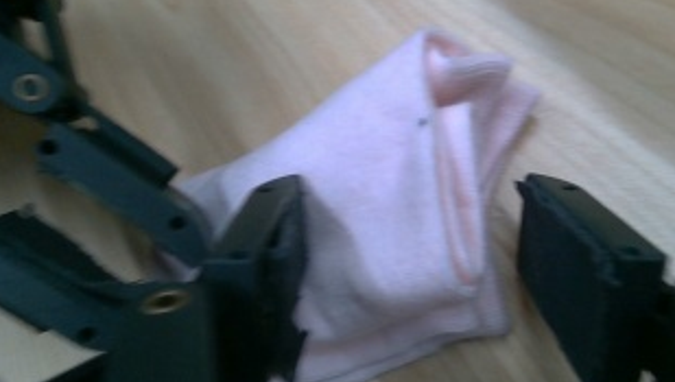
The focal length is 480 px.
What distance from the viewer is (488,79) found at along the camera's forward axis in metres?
0.091

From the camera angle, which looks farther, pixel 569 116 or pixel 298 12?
pixel 298 12

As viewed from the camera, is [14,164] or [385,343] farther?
[14,164]

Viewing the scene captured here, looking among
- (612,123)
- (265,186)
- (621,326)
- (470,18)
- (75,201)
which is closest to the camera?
(621,326)

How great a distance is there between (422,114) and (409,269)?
2.6cm

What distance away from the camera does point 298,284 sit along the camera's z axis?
0.081 meters

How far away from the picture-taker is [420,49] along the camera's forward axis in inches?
3.33

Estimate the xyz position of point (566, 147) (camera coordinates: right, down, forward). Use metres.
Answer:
(0.057, -0.011, 0.113)

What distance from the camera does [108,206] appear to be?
0.325ft

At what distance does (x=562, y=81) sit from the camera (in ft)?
0.392

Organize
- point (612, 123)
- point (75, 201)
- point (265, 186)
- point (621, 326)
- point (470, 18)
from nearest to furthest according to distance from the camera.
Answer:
point (621, 326)
point (265, 186)
point (612, 123)
point (470, 18)
point (75, 201)

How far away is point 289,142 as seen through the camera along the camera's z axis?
0.310 ft

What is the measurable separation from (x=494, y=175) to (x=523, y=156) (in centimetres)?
1.1

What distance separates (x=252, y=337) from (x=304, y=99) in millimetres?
91

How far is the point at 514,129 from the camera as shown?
11.3cm

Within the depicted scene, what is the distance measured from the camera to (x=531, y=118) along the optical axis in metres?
0.119

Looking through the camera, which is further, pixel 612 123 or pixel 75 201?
pixel 75 201

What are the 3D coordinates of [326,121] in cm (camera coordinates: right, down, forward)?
(-0.2, -1.3, 9.0)

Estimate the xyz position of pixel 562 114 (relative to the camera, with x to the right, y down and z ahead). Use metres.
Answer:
(0.057, -0.019, 0.116)

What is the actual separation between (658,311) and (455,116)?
0.136 ft

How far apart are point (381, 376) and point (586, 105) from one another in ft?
0.272

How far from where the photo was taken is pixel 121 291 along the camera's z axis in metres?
0.104

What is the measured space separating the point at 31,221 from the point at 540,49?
0.131 m
